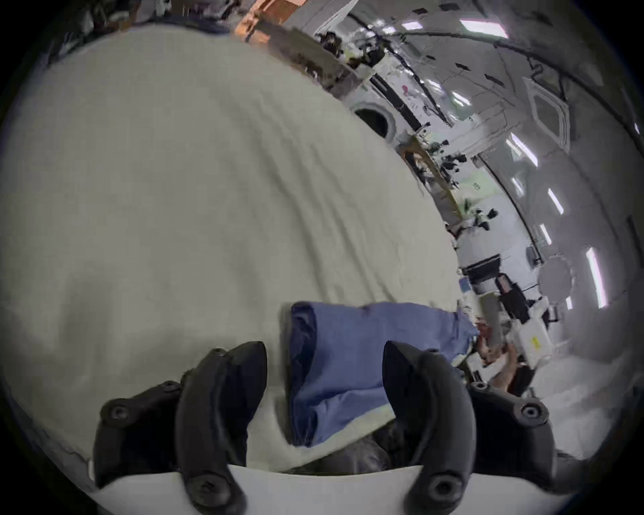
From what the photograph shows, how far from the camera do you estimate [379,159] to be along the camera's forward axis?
57.1 cm

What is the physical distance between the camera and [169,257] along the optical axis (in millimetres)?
103

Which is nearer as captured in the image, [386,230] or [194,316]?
[194,316]

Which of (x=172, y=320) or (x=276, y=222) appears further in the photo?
(x=276, y=222)

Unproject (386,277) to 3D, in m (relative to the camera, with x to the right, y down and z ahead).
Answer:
(0.100, 0.031, 0.287)

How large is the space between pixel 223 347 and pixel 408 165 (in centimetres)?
126.2

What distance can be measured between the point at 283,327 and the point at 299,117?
1.197 ft

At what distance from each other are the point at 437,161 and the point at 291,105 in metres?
5.126

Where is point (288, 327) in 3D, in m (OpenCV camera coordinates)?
(-0.028, 0.057, 0.148)

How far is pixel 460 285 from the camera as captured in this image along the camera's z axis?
0.854 metres

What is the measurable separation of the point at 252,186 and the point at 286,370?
169 millimetres

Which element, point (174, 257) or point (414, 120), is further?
point (414, 120)

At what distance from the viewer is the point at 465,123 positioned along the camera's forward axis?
4.202 meters

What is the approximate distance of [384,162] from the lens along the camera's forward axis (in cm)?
60.8

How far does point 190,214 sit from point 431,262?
1.937 feet

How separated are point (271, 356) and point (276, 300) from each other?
45mm

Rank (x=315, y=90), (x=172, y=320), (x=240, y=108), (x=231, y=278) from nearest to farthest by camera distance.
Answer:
(x=172, y=320), (x=231, y=278), (x=240, y=108), (x=315, y=90)

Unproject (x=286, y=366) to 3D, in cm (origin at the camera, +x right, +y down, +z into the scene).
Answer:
(-2.8, 8.6, 13.3)

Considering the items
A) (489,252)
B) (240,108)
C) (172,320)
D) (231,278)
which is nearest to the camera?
(172,320)

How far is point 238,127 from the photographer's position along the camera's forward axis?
18.7 cm

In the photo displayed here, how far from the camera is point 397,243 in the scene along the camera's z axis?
1.224 ft

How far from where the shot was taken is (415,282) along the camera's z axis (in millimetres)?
371

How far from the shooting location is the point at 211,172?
146 mm
